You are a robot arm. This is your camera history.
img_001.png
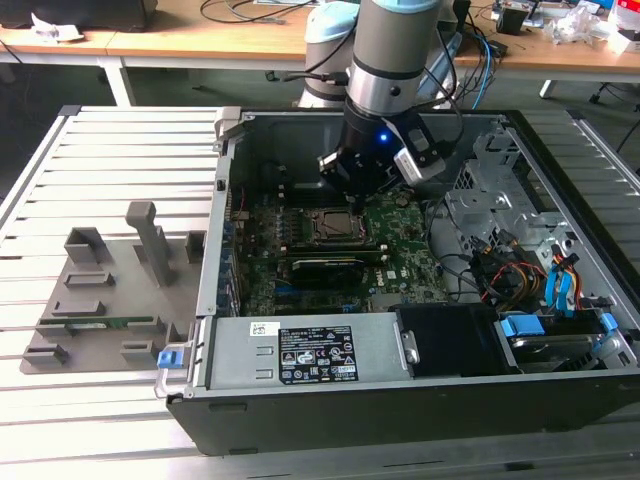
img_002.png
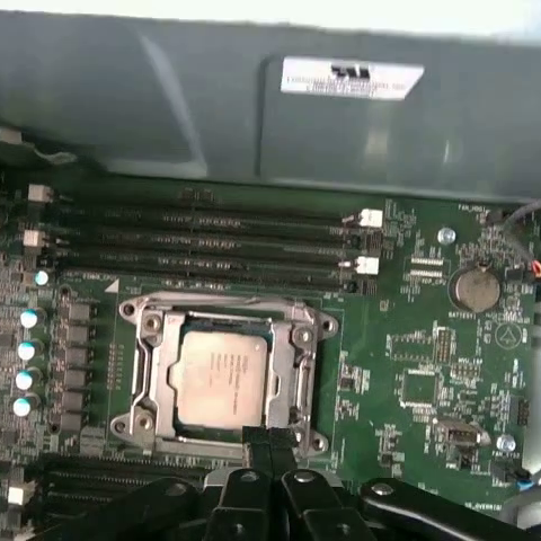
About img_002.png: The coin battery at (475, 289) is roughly 2.3 centimetres across.
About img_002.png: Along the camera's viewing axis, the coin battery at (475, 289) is 20.5 centimetres out.
